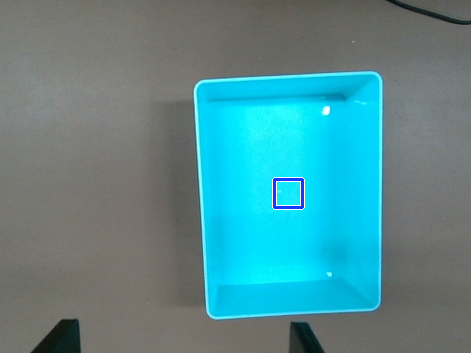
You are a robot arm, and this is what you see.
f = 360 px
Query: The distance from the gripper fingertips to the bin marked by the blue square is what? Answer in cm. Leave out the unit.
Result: 42.9
